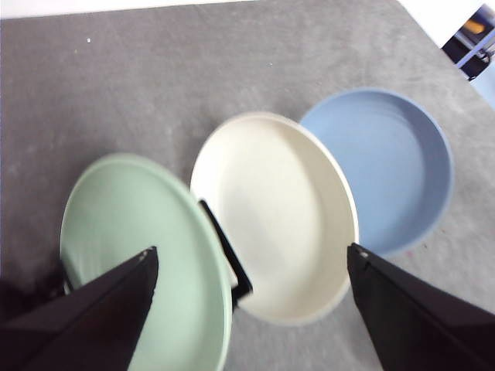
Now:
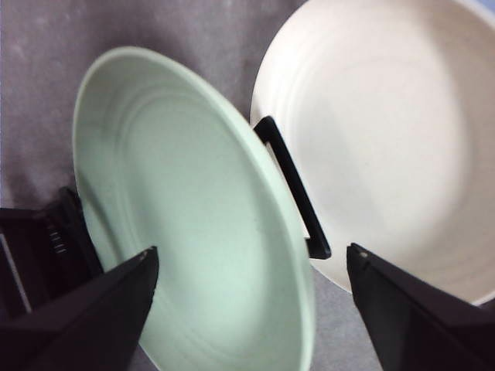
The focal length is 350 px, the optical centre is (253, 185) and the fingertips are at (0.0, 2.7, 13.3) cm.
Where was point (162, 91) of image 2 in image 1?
[134, 183]
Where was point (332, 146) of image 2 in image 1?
[247, 216]
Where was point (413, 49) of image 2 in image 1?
[281, 152]
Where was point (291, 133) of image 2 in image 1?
[220, 211]
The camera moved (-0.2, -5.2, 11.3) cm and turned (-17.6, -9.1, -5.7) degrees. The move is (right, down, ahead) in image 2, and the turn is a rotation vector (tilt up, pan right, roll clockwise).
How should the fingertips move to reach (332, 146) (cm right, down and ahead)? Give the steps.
Match in image 1: (247, 216)
Lens distortion: small
Without the rotation = (247, 216) rotated by (17.6, 9.1, 5.7) degrees = (306, 109)
Shift in y = 109 - 146 = -37 px
Pixels from centre = 109 - 185 = -76 px
Depth = (focal length * move down - pixels from centre * move ahead) / shift = (350 * (-5.2) - (-76) * 11.3) / (-37) = (-1820 - (-858.8)) / (-37) = -961.2 / (-37) = 26.0 cm
Right of the camera = (x - centre x) * depth / focal length = (332 - 253) * 26.0 / 350 = 5.9 cm
Down from the camera = (y - centre y) * depth / focal length = (146 - 185) * 26.0 / 350 = -2.9 cm
Offset = (right, down, depth) - fingertips = (5.9, -2.9, 26.0) - (0.0, 2.7, 13.3) = (5.9, -5.6, 12.7) cm
Would the fingertips close on that exact spot? no
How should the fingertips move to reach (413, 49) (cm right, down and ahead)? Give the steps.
Match in image 1: (281, 152)
Lens distortion: small
Without the rotation = (281, 152) rotated by (17.6, 9.1, 5.7) degrees = (353, 40)
Shift in x = 353 - 413 = -60 px
Pixels from centre = 353 - 253 = 100 px
Depth = (focal length * move right - pixels from centre * move ahead) / shift = (350 * (-0.2) - 100 * 11.3) / (-60) = (-70 - 1130) / (-60) = -1200 / (-60) = 20.0 cm
Right of the camera = (x - centre x) * depth / focal length = (413 - 253) * 20.0 / 350 = 9.1 cm
Down from the camera = (y - centre y) * depth / focal length = (49 - 185) * 20.0 / 350 = -7.8 cm
Offset = (right, down, depth) - fingertips = (9.1, -7.8, 20.0) - (0.0, 2.7, 13.3) = (9.1, -10.5, 6.7) cm
Would the fingertips close on that exact spot? no
